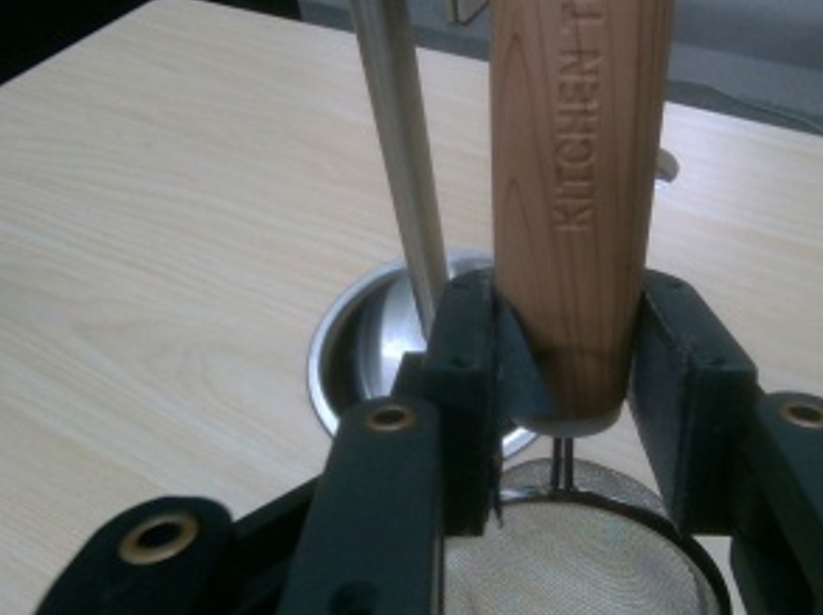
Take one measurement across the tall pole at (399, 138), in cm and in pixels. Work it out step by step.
Actual size ≈ 1.8 cm
Edge pixels: (381, 142), (425, 133)
Apparent size = √((425 − 381)² + (142 − 133)²) = 45 px
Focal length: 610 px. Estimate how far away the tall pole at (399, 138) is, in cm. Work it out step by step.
Depth = focal length × actual size / apparent size = 610 × 1.8 / 45 = 24.4 cm
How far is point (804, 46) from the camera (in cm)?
196.8
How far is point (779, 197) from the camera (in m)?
0.415
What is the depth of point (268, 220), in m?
0.416
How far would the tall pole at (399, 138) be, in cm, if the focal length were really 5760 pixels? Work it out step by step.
Depth = focal length × actual size / apparent size = 5760 × 1.8 / 45 = 230.4 cm
